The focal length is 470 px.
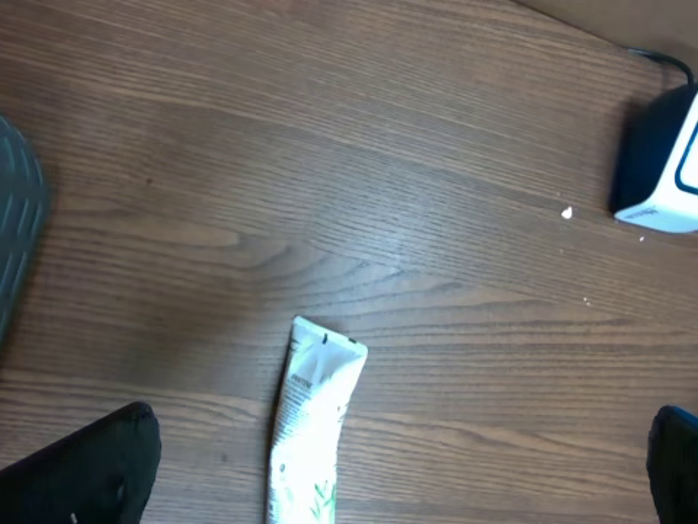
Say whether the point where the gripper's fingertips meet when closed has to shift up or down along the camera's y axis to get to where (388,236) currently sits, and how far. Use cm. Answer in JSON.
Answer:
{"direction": "up", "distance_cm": 5.5}

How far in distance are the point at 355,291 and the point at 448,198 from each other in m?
0.112

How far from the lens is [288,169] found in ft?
1.229

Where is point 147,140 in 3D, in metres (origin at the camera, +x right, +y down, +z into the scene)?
(-0.144, -0.088, 0.356)

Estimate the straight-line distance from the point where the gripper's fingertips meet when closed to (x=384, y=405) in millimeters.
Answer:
310

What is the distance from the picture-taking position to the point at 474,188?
0.403m

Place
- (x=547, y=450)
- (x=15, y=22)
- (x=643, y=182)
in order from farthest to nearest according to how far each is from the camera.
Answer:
(x=547, y=450) > (x=643, y=182) > (x=15, y=22)

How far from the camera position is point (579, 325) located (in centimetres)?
42.4

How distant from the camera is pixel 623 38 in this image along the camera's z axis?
41.9 centimetres

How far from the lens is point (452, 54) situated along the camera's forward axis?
15.62 inches

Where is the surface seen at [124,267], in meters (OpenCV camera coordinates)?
(-0.160, 0.004, 0.355)

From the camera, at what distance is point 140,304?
0.357 m

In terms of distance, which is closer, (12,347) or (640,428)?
(12,347)

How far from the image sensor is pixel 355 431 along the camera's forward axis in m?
0.388

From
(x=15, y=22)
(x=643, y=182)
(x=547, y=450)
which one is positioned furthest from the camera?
(x=547, y=450)

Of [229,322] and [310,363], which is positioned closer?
[310,363]

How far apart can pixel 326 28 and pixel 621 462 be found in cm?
48.1

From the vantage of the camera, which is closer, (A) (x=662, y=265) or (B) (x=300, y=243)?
(B) (x=300, y=243)

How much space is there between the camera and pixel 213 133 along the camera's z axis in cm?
36.4

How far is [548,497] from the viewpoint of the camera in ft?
1.386

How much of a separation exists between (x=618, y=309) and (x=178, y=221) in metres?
0.400

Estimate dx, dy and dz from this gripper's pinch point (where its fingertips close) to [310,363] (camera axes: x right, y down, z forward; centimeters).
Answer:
(-3.6, 3.9, 25.0)

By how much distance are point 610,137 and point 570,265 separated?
0.426 ft

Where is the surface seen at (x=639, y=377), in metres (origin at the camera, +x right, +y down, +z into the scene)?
(0.287, 0.115, 0.438)

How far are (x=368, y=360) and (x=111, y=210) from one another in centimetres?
22.1

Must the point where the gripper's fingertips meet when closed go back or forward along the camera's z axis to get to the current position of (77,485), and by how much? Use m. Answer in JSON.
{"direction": "back", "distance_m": 0.020}

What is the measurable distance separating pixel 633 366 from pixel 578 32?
32.4 cm
